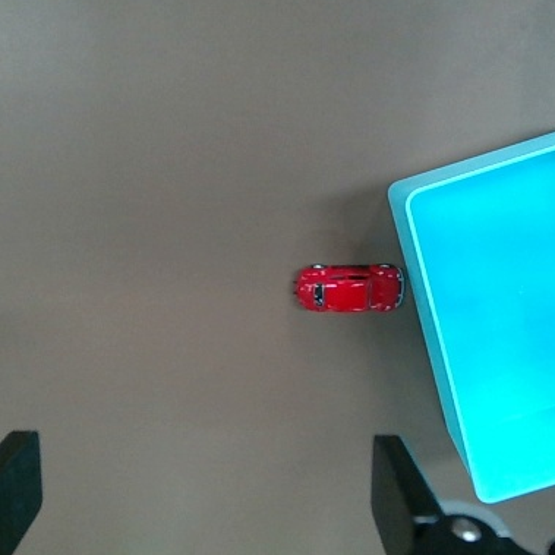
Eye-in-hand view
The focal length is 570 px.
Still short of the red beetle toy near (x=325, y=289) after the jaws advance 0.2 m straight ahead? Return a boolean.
true
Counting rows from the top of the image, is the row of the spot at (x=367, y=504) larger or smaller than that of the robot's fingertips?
larger
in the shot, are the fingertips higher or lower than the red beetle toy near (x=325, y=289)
lower
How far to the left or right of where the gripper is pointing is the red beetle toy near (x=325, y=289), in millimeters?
right 90 mm
